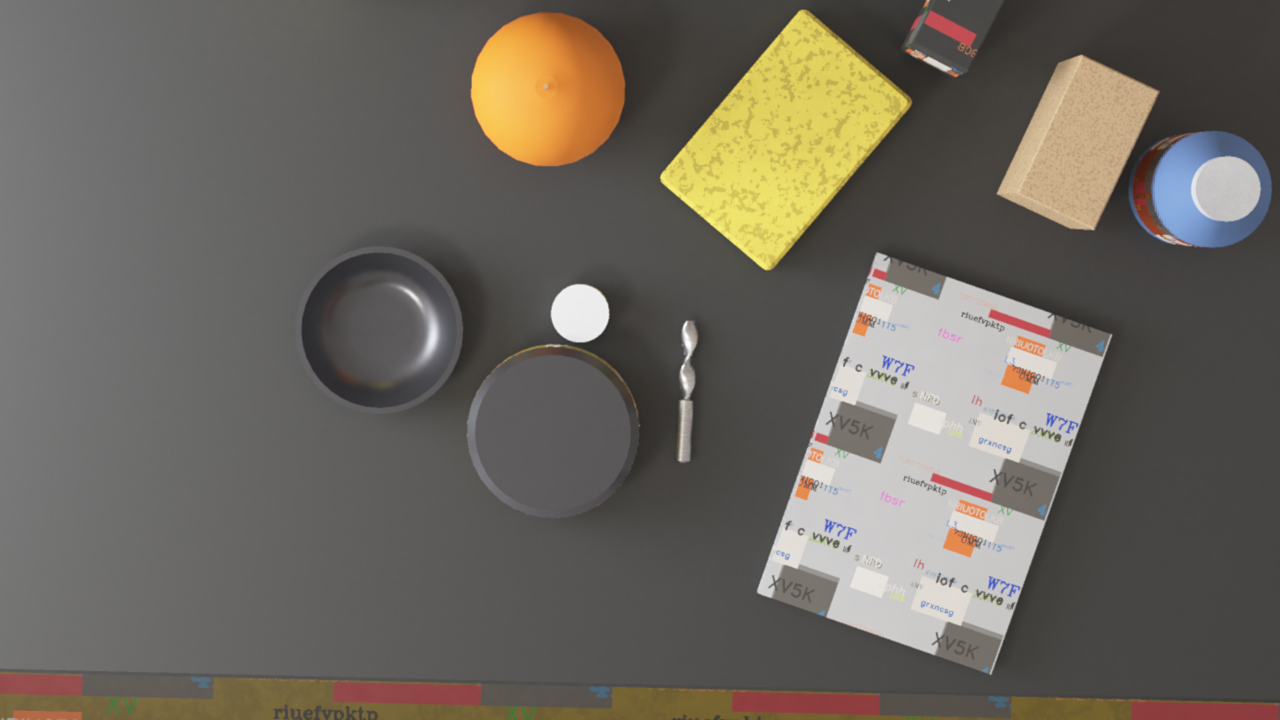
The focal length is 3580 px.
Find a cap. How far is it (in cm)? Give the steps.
Pixel: (580, 313)
Edge pixels: (560, 333), (600, 293)
Size in pixels = sqrt((600 - 560)^2 + (333 - 293)^2) = 57 px
True size: about 2.8 cm
Distance = focal length * true size / size in pixels = 3580 * 2.8 / 57 = 175.9 cm
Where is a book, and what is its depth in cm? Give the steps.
Pixel: (934, 463)
Edge pixels: (874, 633), (993, 294)
Size in pixels = sqrt((993 - 874)^2 + (633 - 294)^2) = 359 px
True size: about 18.0 cm
Distance = focal length * true size / size in pixels = 3580 * 18.0 / 359 = 179.5 cm
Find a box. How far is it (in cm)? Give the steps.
Pixel: (1078, 142)
Edge pixels: (1044, 215), (1112, 69)
Size in pixels = sqrt((1112 - 1044)^2 + (215 - 69)^2) = 161 px
True size: about 7.6 cm
Distance = focal length * true size / size in pixels = 3580 * 7.6 / 161 = 169.0 cm
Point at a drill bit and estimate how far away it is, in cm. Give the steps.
Pixel: (686, 391)
Edge pixels: (682, 462), (690, 321)
Size in pixels = sqrt((690 - 682)^2 + (462 - 321)^2) = 141 px
True size: about 7.1 cm
Distance = focal length * true size / size in pixels = 3580 * 7.1 / 141 = 180.3 cm
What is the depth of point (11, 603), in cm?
180.5
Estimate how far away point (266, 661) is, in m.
1.81
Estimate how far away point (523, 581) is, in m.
1.80
